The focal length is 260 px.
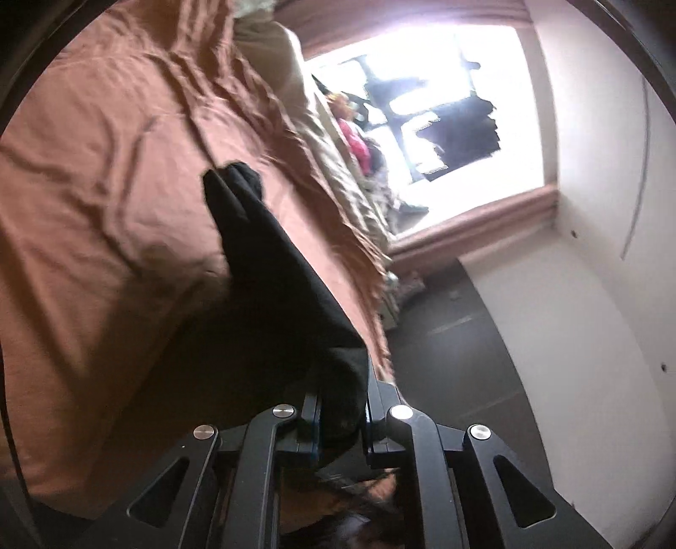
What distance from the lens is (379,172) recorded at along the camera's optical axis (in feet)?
5.994

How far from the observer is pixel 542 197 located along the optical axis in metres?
1.667

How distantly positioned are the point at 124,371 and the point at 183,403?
59 millimetres

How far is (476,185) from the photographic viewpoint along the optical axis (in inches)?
81.78

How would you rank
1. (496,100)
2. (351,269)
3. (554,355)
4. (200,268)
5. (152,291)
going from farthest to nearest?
(496,100)
(554,355)
(351,269)
(200,268)
(152,291)

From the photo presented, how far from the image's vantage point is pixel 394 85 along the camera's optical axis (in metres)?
1.563

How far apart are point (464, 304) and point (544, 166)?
1475 mm

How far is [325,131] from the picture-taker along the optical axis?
3.582ft

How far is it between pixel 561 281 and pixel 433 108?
1805 mm

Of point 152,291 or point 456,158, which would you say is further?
point 456,158

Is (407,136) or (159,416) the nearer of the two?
(159,416)

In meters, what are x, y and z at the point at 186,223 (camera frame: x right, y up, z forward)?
(-0.190, 0.084, 0.269)

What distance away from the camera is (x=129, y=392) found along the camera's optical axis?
0.480ft

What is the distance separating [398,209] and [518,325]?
142.3cm

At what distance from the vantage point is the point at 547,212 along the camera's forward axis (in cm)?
178.7

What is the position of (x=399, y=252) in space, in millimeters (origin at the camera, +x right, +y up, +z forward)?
(445, 313, 2004)

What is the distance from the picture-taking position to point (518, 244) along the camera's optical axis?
6.618 feet

